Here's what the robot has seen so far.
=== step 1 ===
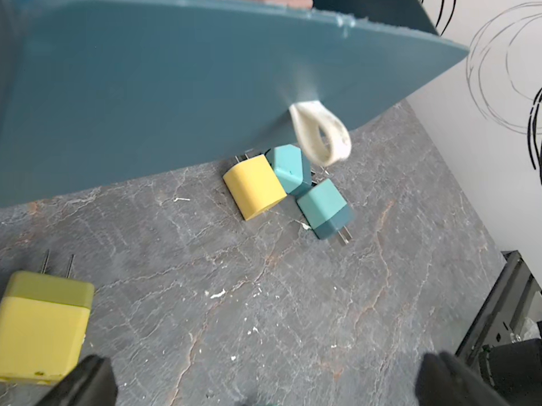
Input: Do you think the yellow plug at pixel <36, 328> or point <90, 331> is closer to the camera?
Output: the yellow plug at pixel <36, 328>
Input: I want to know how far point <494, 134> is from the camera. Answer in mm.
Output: 671 mm
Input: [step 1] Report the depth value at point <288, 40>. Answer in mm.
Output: 84 mm
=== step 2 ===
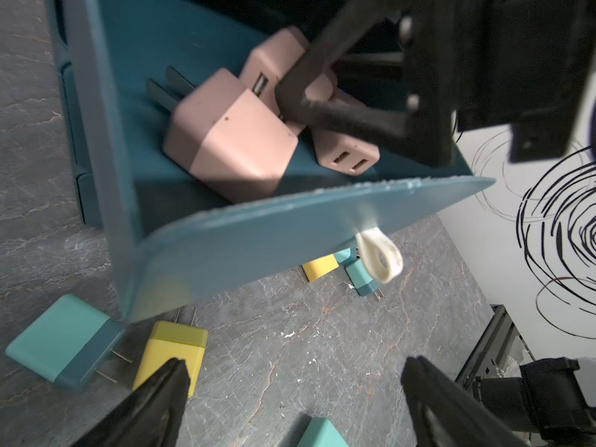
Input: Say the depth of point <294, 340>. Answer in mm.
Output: 270 mm
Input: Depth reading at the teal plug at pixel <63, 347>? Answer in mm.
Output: 152 mm
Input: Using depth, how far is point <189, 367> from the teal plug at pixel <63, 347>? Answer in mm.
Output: 78 mm
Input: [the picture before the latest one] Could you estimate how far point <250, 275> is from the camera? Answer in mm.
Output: 318 mm
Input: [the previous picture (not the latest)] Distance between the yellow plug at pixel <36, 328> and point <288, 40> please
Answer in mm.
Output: 185 mm
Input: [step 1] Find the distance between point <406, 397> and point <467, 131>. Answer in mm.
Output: 492 mm
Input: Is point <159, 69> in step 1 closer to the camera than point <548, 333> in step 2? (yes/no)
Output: yes
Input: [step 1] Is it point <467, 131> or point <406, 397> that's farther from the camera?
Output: point <467, 131>
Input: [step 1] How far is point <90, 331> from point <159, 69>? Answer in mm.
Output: 205 mm
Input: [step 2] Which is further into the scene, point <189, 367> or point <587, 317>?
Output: point <587, 317>
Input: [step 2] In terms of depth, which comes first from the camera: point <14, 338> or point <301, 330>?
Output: point <14, 338>
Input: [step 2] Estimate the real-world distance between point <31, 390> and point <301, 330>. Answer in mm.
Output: 216 mm
